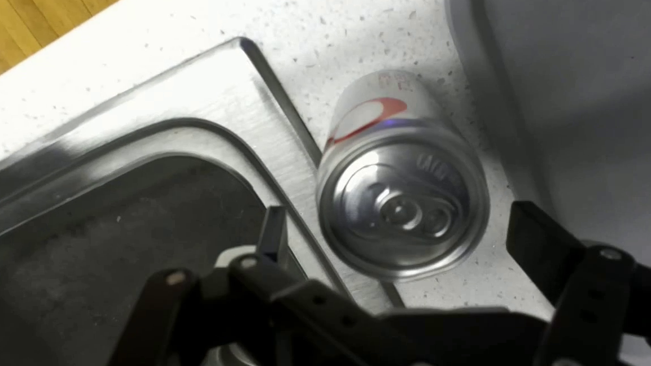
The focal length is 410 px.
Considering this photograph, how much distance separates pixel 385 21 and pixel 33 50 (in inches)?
49.00

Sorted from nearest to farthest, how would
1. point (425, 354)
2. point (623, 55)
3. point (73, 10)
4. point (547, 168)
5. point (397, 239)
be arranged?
point (425, 354) → point (397, 239) → point (623, 55) → point (547, 168) → point (73, 10)

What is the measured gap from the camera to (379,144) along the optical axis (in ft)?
0.422

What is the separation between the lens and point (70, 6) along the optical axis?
1.047 m

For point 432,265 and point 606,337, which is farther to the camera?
point 432,265

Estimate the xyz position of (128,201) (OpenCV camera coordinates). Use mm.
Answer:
(-194, 19, 404)

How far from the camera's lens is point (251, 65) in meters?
0.214

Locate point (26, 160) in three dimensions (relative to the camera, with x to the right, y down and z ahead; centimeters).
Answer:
(-18.2, -1.4, 24.8)

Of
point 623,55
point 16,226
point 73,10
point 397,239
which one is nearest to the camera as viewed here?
point 397,239

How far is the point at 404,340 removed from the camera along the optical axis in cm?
7.7

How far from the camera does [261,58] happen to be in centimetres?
21.4

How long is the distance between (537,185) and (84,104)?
256mm

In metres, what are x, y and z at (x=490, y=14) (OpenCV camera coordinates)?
(0.079, -0.081, 0.197)

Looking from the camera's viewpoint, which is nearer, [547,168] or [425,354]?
[425,354]

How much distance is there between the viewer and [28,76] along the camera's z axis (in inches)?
8.98

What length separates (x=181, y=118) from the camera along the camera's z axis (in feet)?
0.750

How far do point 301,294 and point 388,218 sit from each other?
0.166 feet

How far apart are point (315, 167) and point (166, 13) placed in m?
0.112

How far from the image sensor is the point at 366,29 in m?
0.206

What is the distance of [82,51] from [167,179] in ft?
0.576

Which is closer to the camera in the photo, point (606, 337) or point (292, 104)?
point (606, 337)

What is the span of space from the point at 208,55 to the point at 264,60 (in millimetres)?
30

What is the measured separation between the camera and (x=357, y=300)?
10.89 inches
